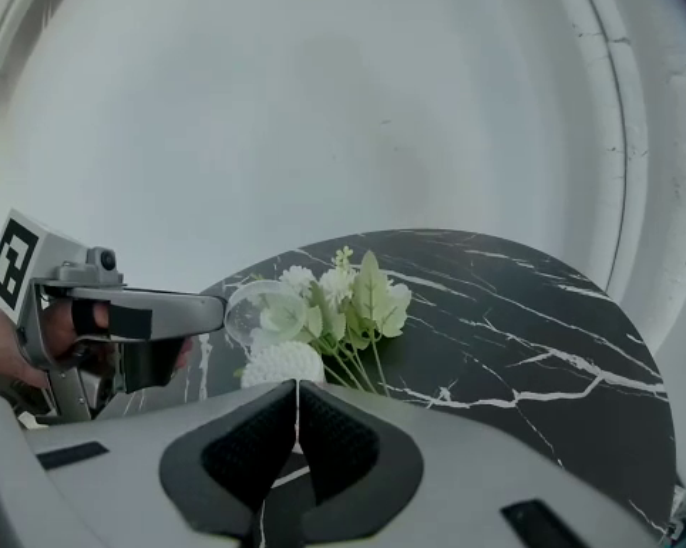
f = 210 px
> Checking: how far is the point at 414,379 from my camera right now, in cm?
Roughly 18.1 cm
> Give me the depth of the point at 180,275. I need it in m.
Roughly 0.678 m
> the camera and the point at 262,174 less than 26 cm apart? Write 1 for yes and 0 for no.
0
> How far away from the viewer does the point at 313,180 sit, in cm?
Roughly 57.9 cm
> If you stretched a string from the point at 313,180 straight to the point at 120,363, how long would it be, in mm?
Roughly 589 mm
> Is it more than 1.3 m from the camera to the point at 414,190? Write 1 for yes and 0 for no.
0
